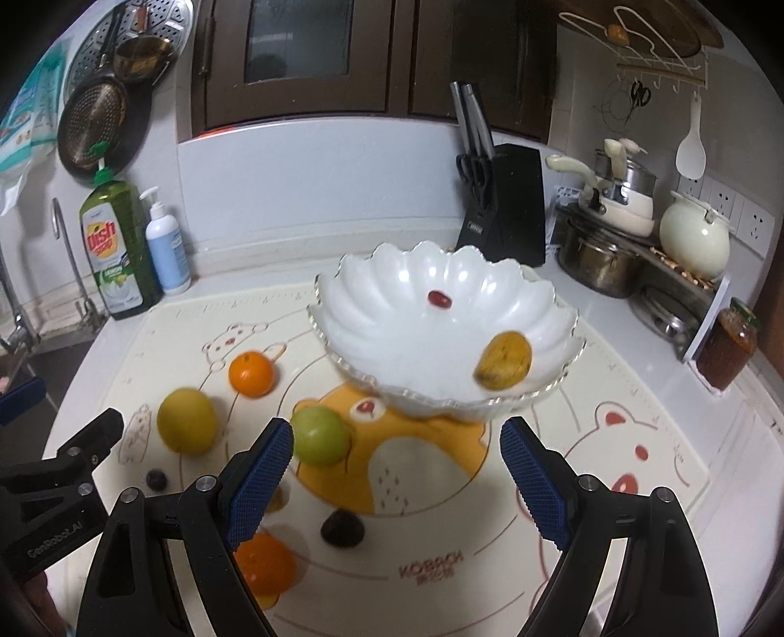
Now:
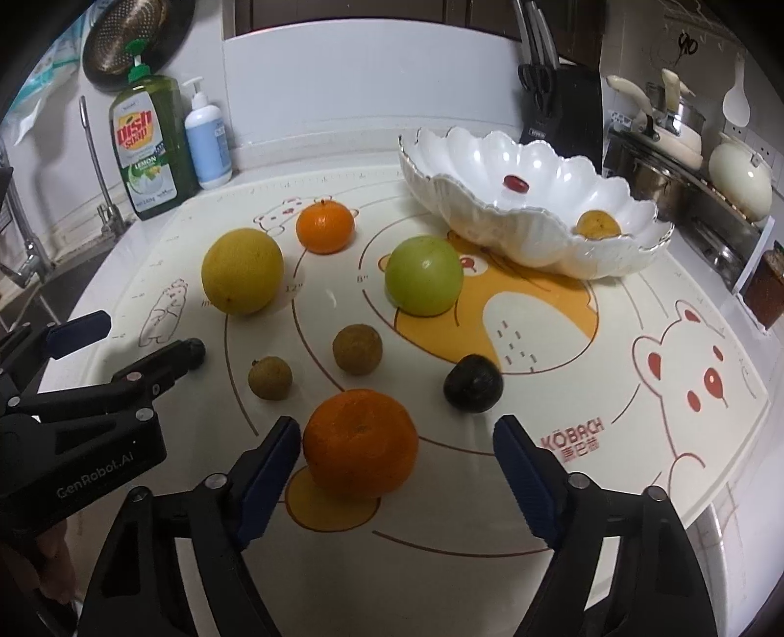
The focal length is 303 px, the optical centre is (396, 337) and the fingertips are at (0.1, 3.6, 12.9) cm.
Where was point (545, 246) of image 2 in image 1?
[421, 409]
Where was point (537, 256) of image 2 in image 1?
[420, 413]
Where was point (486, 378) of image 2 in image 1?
[346, 529]
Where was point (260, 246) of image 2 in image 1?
[195, 411]
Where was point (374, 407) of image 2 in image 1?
[262, 548]
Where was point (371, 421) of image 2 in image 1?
[259, 556]
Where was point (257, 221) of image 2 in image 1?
[205, 351]
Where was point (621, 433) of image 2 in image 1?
[482, 562]
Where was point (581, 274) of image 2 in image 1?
[470, 419]
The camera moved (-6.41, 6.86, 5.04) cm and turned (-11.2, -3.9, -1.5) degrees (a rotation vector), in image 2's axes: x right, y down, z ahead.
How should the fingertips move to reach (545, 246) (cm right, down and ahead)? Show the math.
Match in image 1: (421, 409)
Lens distortion: too large to triangulate
Estimated depth ~ 16.8 cm
Right of the camera ~ 9.4 cm
Down from the camera ~ -5.7 cm
From the fingertips = (right, down, depth) - fingertips = (9.4, -5.7, 16.8) - (0.1, 3.6, 12.9) = (9.3, -9.3, 3.9) cm
Between the fingers? no
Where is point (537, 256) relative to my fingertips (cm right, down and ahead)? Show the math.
Match in image 1: (420, 413)
Lens distortion: too large to triangulate
Estimated depth ~ 18.2 cm
Right of the camera ~ 9.5 cm
Down from the camera ~ -5.4 cm
From the fingertips = (right, down, depth) - fingertips = (9.5, -5.4, 18.2) - (0.1, 3.6, 12.9) = (9.4, -9.0, 5.3) cm
Between the fingers? no
